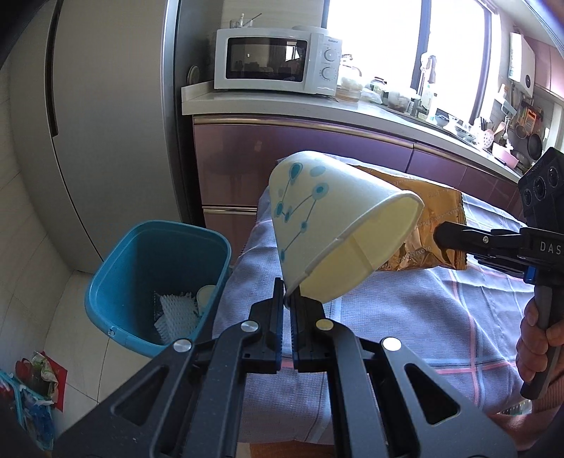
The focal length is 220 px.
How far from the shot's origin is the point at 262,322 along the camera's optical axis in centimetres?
8.2

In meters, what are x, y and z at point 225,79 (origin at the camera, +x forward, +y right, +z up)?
(0.618, -0.209, 0.528)

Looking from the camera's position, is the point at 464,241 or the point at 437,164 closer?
the point at 464,241

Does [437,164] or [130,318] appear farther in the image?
[437,164]

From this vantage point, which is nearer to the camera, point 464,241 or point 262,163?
point 464,241

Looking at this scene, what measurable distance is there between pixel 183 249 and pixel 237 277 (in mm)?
176

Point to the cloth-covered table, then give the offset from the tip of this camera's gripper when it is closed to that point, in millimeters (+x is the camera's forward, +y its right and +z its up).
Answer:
(405, 316), offset (44, 117, -51)

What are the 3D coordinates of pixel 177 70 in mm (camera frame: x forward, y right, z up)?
(428, -296, 438)

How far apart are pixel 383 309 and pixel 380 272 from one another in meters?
0.042

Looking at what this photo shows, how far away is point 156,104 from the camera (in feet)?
1.332

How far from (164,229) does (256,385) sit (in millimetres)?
285

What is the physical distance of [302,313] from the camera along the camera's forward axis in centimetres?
8.8

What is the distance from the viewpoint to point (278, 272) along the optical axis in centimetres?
19.9

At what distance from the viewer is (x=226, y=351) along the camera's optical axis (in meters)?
0.063

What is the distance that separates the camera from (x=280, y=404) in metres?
0.114

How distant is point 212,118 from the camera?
537mm

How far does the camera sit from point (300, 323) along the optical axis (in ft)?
0.269

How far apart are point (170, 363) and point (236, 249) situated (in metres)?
0.840
